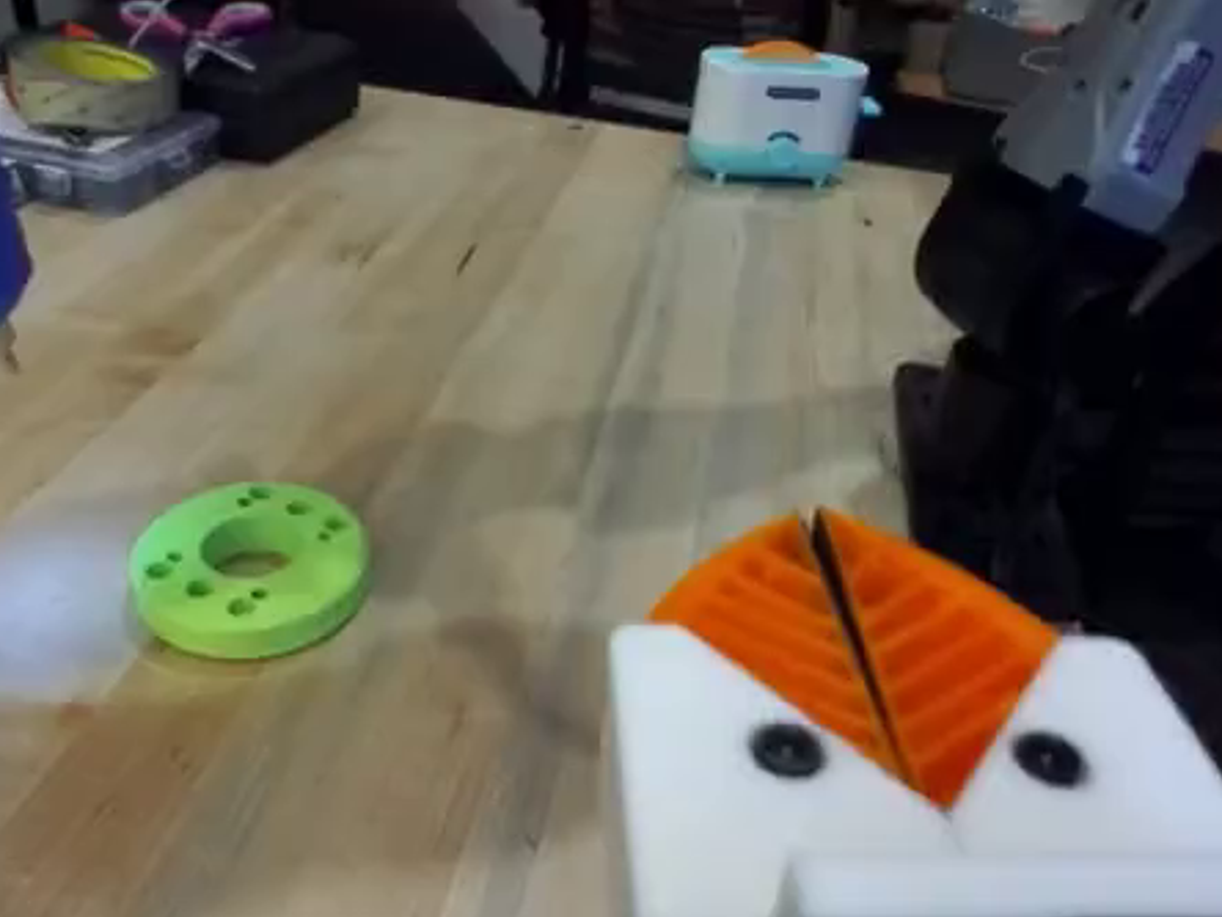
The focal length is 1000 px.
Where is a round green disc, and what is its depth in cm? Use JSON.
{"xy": [251, 560], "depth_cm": 40.6}
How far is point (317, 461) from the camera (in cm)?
46.9
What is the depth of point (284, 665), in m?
0.367
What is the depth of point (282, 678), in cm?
36.2
